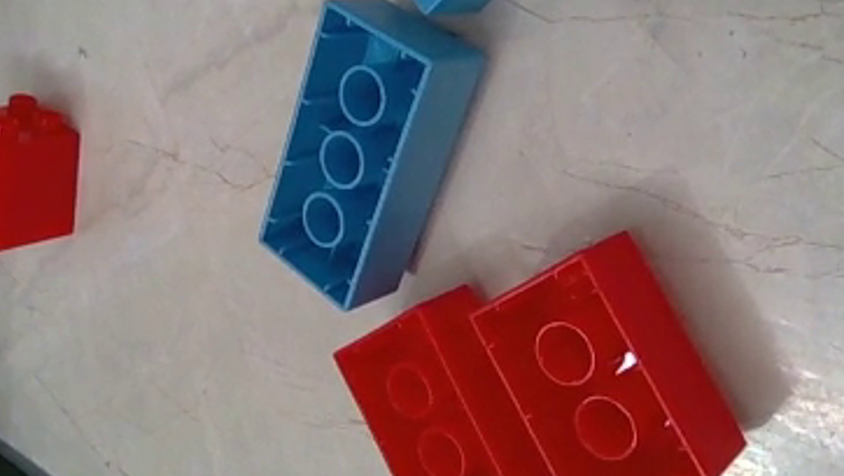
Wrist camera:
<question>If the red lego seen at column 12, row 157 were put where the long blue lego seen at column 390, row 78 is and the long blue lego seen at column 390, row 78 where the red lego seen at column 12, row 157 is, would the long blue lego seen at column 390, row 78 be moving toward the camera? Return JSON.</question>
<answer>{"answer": "no"}</answer>
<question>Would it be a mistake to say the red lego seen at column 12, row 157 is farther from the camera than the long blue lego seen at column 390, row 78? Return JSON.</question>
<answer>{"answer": "no"}</answer>
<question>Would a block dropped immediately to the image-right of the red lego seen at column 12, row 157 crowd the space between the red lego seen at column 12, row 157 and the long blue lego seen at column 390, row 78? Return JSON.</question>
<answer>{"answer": "yes"}</answer>
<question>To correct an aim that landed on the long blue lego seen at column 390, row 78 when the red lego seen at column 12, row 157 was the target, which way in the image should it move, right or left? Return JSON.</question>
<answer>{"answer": "left"}</answer>
